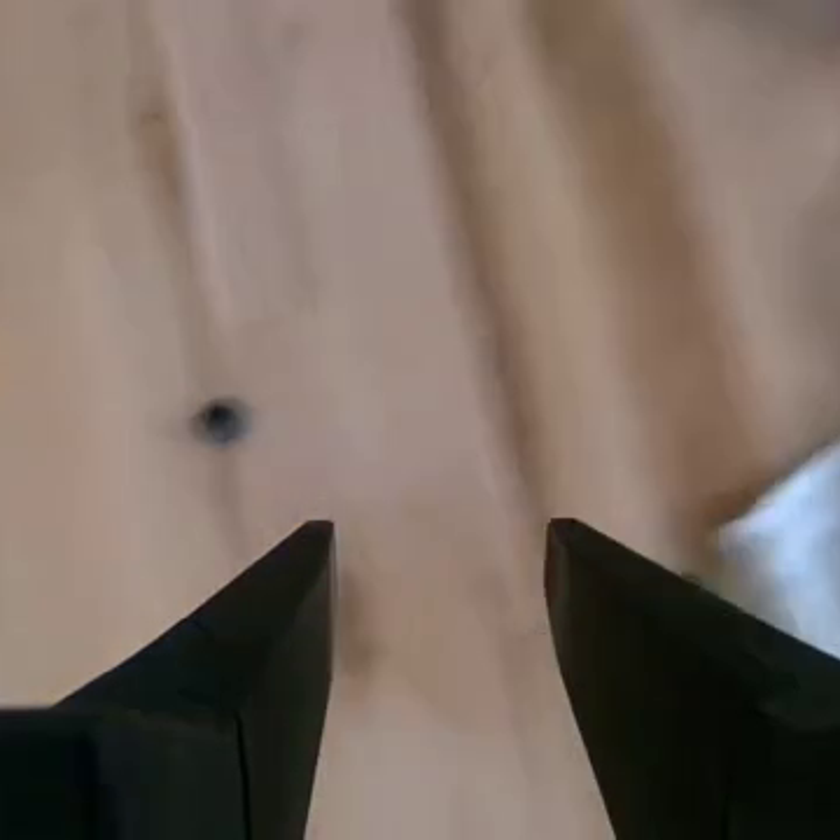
### How far laterally do the gripper fingers have to travel to be aligned with the tiny dark berry at (222, 421)?
a) right by 6 centimetres b) left by 6 centimetres
b

### Determine if the end effector, advanced 29 centimetres along its pointing direction, would still be short of the tiny dark berry at (222, 421).
a) No b) Yes
a

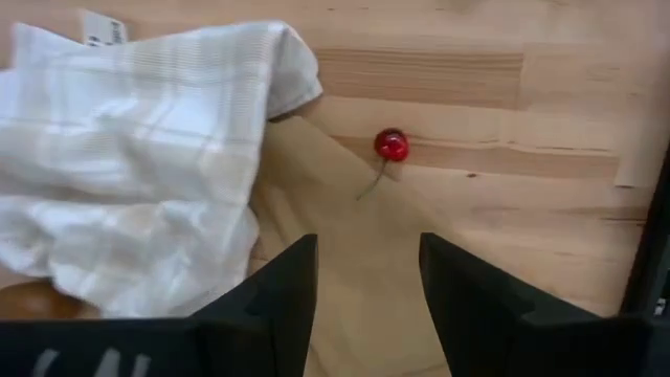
### How far laterally do the gripper fingers have to travel to be aligned with the small glossy red cherry at (391, 146)?
a) right by 2 centimetres b) left by 2 centimetres
a

### Determine if the end effector, advanced 30 centimetres along its pointing direction, would still be short of the small glossy red cherry at (391, 146).
a) No b) Yes
a

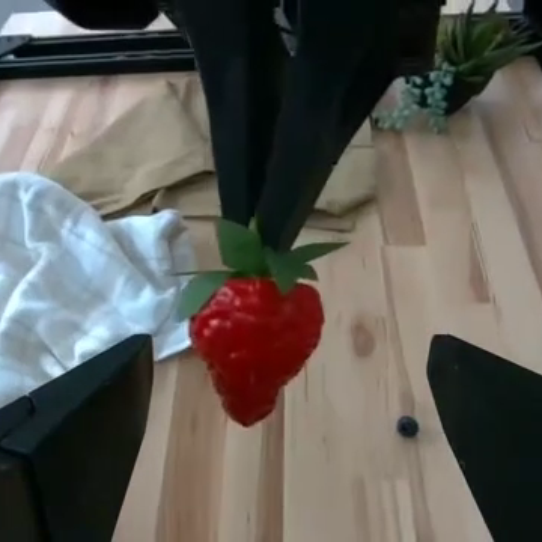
### How far laterally do the gripper fingers have to travel to be aligned with the red toy strawberry at (258, 345)? No need to be exact.
Left by 1 centimetre.

### Determine if the end effector, advanced 2 centimetres along its pointing direction, would still be short of the red toy strawberry at (258, 345).
a) No b) Yes
a

